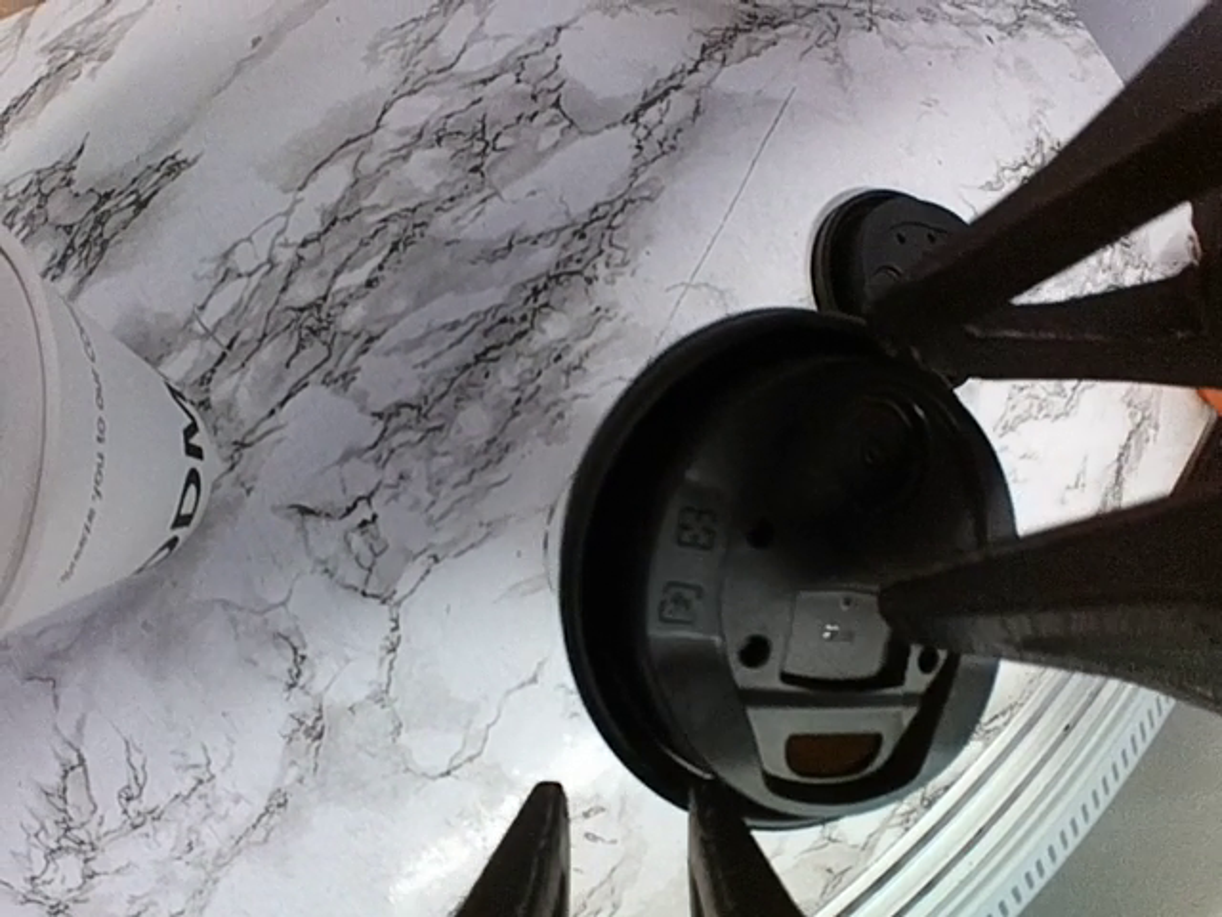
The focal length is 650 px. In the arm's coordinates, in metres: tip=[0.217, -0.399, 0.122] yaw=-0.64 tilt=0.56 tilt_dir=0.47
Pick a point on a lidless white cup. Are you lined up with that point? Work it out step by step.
Lidless white cup: pixel (107, 457)
Spot straight below the gripper: (538, 659)
Gap right in the image ≈ -0.097 m
Gap up in the image ≈ 0.059 m
Image right, in the arm's axes = (cos(yaw), sin(yaw)) = (cos(-0.64), sin(-0.64)) = (0.802, -0.597)
Image up, in the arm's axes = (-sin(yaw), cos(yaw)) = (0.597, 0.802)
Move = gap right × image right + gap up × image up = -0.097 × (0.802, -0.597) + 0.059 × (0.597, 0.802) = (-0.043, 0.105) m
New position = tip + move = (0.217, -0.399) + (-0.043, 0.105) = (0.174, -0.294) m
Length of the move = √((-0.043)² + 0.105²) = 0.113 m
Lined up (within 0.02 m)? 0.113 ≥ 0.02, so no
